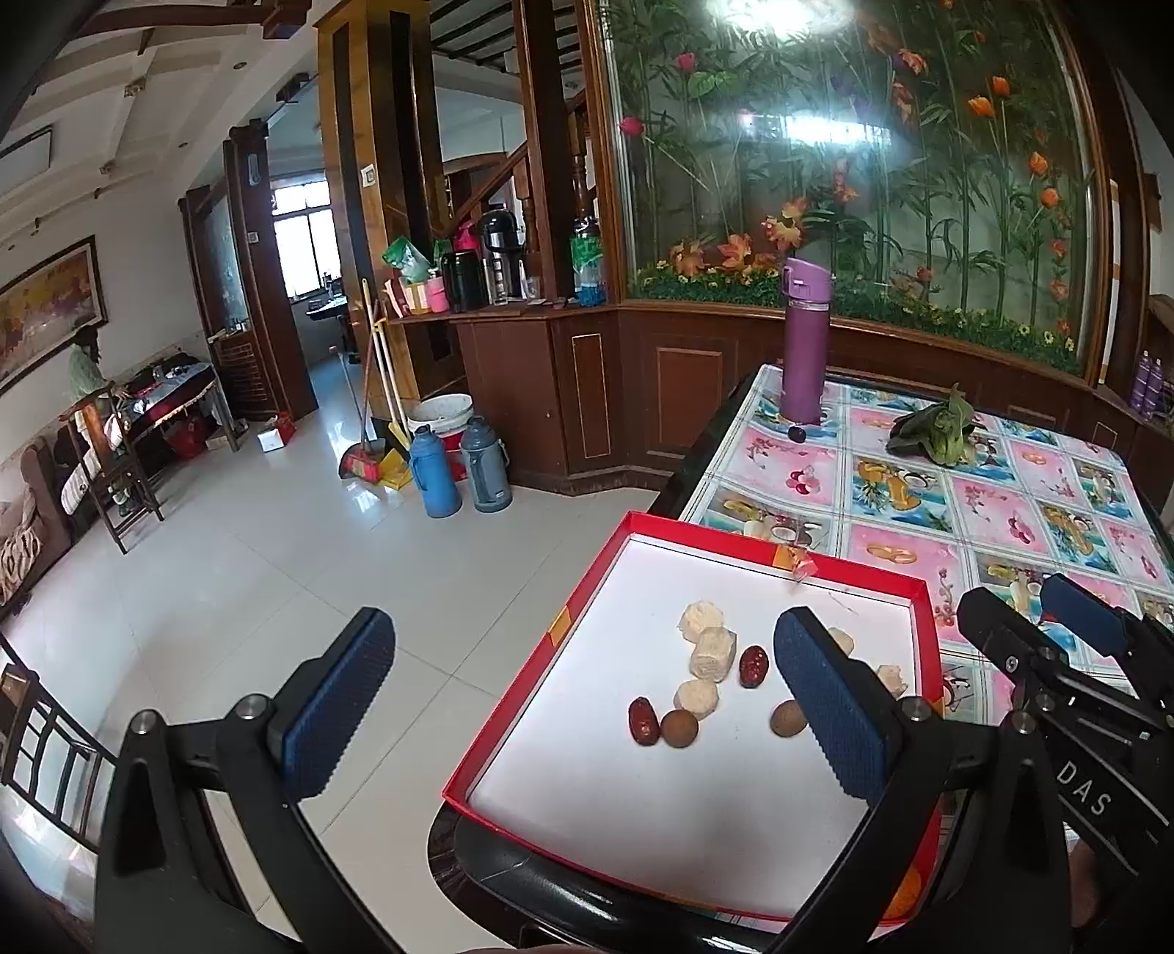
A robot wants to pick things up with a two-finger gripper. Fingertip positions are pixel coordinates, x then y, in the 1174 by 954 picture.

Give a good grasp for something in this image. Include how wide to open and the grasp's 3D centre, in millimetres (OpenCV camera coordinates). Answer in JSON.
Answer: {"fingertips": [[745, 711], [757, 638]], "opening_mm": 59, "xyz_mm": [109, 122, 257]}

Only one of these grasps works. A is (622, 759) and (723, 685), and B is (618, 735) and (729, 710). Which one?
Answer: B

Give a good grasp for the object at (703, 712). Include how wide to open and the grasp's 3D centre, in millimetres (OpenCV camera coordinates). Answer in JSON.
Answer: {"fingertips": [[664, 681], [686, 764]], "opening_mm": 58, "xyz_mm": [54, 139, 235]}

